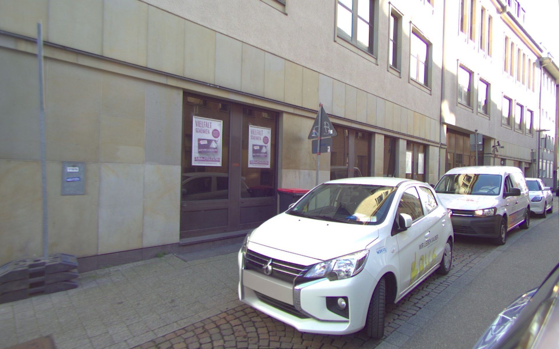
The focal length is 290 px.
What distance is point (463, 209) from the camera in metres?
6.44

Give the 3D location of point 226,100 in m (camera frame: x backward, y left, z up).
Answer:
(-5.72, 0.97, 1.34)

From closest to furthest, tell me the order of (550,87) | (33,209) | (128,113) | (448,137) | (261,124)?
(33,209) → (128,113) → (261,124) → (448,137) → (550,87)

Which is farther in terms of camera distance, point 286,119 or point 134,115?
point 286,119

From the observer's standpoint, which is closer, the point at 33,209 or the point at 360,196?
the point at 33,209

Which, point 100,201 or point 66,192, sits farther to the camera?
point 100,201

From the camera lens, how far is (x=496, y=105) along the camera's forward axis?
1844cm

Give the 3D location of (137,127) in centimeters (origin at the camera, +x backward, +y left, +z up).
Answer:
(-448, 215, 66)

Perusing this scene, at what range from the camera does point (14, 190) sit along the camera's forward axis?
11.6 feet

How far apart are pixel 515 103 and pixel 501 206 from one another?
2027 centimetres

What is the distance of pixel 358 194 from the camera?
465 cm

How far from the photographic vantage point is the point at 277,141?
665cm

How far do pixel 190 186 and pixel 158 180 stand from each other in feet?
2.61

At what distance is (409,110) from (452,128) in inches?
243

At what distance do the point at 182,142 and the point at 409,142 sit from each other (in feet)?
31.9

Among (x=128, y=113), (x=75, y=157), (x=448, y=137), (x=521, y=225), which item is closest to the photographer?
(x=75, y=157)

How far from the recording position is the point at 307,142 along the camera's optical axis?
720cm

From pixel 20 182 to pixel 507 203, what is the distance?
891 cm

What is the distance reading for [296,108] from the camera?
6.84 metres

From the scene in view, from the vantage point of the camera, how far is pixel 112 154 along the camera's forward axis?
4.24 metres

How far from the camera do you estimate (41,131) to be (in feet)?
11.2

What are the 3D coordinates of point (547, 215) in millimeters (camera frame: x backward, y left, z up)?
(-10744, -10092, -1594)

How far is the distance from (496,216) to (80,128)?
25.9 feet
